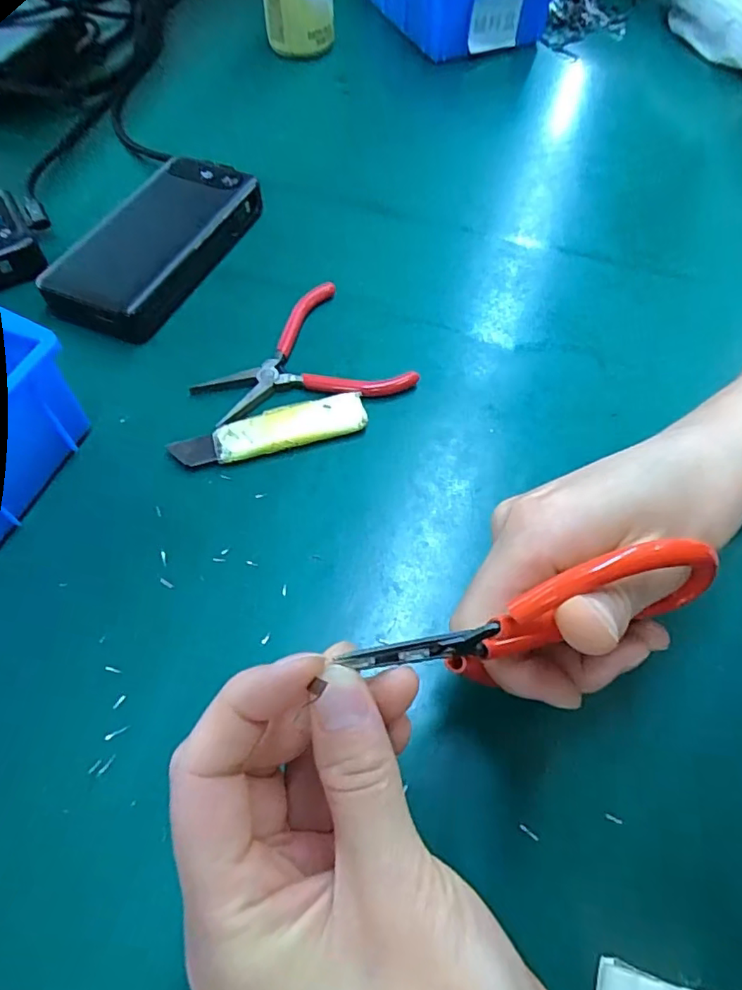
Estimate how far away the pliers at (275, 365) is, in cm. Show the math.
Edge pixels: (194, 393), (329, 283)
Actual span across the view: about 10.4 cm
Span in the image = sqrt((329 - 194)^2 + (393 - 283)^2) = 174 px
Focal length: about 560 px
Distance from the camera = focal length * actual span / span in the image = 560 * 10.4 / 174 = 33.5 cm
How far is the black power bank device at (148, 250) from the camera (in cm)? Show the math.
Edge pixels: (231, 167), (73, 324)
Actual span across the view: about 14.5 cm
Span in the image = sqrt((231 - 73)^2 + (324 - 167)^2) = 223 px
Distance from the camera = focal length * actual span / span in the image = 560 * 14.5 / 223 = 36.4 cm
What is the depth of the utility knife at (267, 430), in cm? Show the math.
Edge pixels: (171, 456), (365, 409)
Actual span across the view: about 10.8 cm
Span in the image = sqrt((365 - 171)^2 + (456 - 409)^2) = 200 px
Distance from the camera = focal length * actual span / span in the image = 560 * 10.8 / 200 = 30.2 cm
